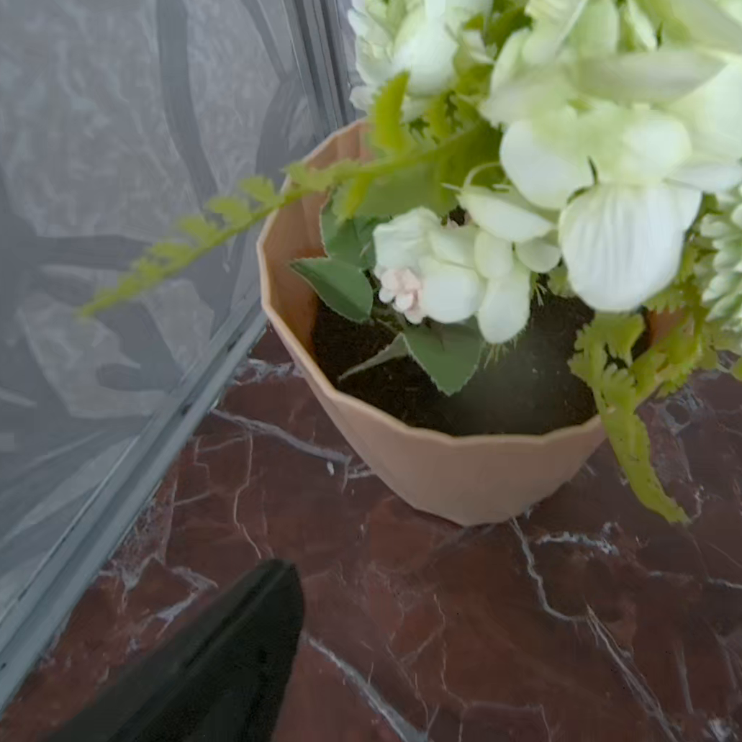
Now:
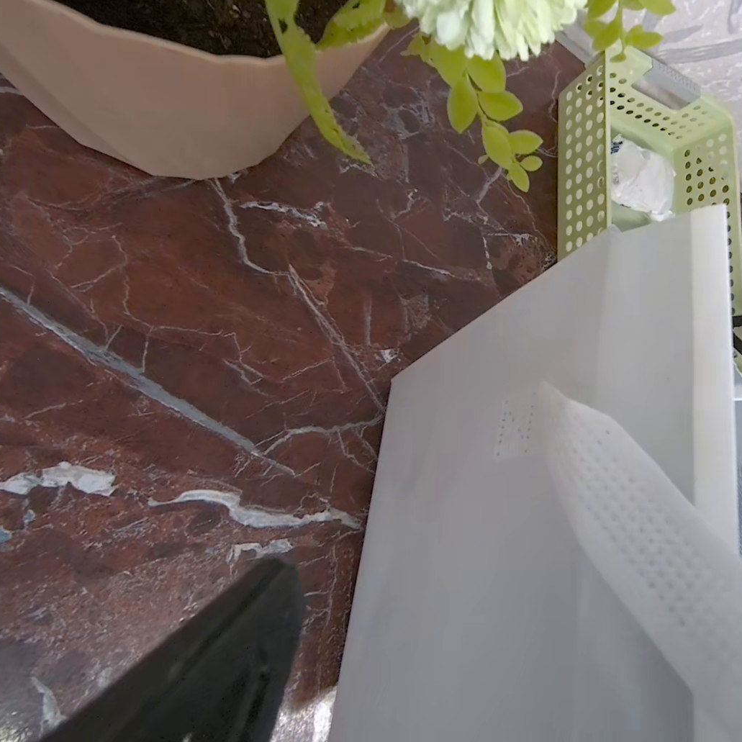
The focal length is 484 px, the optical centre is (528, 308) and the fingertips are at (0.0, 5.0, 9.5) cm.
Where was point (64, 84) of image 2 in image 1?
[416, 478]
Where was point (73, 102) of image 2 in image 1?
[415, 487]
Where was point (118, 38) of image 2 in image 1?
[467, 444]
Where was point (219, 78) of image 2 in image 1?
[541, 451]
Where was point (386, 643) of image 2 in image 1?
out of view
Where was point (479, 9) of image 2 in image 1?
out of view
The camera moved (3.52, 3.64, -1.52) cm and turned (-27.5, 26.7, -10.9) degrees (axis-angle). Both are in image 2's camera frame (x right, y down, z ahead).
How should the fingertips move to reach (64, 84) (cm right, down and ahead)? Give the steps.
Match in image 1: (416, 478)
Lens distortion: small, but non-square pixels can throw off triangulation
Depth by eye ≈ 18.8 cm
Right of the camera ≈ -18.1 cm
Down from the camera ≈ -8.2 cm
Offset = (right, down, depth) − fingertips = (-18.1, -8.2, 18.8) − (0.0, 5.0, 9.5) = (-18.1, -13.2, 9.3) cm
Between the fingers? no
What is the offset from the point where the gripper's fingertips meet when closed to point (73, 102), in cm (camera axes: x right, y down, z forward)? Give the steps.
Match in image 1: (415, 487)
Lens distortion: small, but non-square pixels can throw off triangulation
Depth by eye ≈ 20.4 cm
Right of the camera ≈ -19.3 cm
Down from the camera ≈ -8.2 cm
Offset = (right, down, depth) − fingertips = (-19.3, -8.2, 20.4) − (0.0, 5.0, 9.5) = (-19.3, -13.2, 10.9) cm
Between the fingers? no
